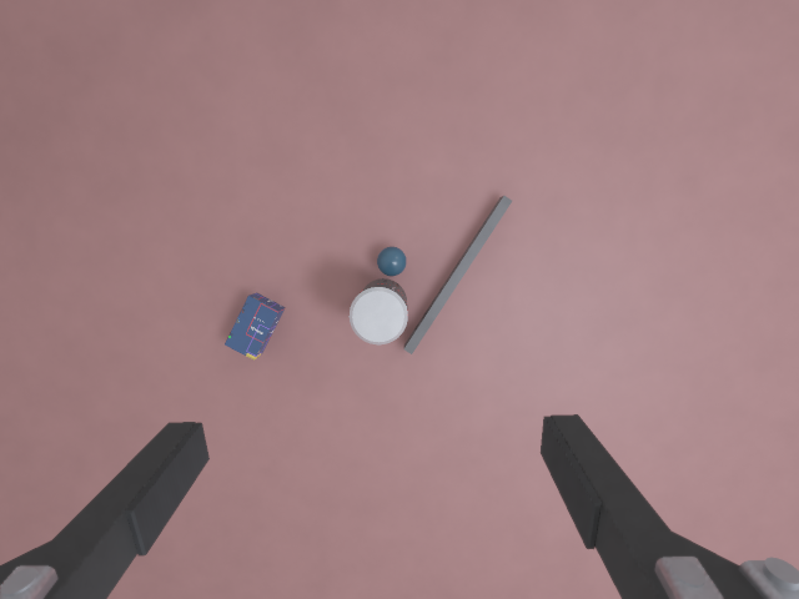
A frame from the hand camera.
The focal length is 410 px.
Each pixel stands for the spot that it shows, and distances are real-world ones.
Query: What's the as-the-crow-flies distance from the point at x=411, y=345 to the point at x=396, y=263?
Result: 5 inches
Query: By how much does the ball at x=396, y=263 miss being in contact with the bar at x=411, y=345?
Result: 2 inches
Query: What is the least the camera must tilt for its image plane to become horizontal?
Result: 8°
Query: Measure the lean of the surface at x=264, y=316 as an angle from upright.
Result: 90°
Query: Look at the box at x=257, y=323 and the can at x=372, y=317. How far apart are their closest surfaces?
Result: 4 inches
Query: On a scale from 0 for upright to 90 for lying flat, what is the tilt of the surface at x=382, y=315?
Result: 90°
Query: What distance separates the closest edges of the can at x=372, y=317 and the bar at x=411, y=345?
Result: 1 inch
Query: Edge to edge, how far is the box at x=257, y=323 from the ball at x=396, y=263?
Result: 6 inches
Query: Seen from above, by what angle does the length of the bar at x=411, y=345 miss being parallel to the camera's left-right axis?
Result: 58°
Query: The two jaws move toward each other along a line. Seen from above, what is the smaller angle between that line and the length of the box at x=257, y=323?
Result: 60°
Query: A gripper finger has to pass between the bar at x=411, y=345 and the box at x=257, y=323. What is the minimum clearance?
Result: 7 inches
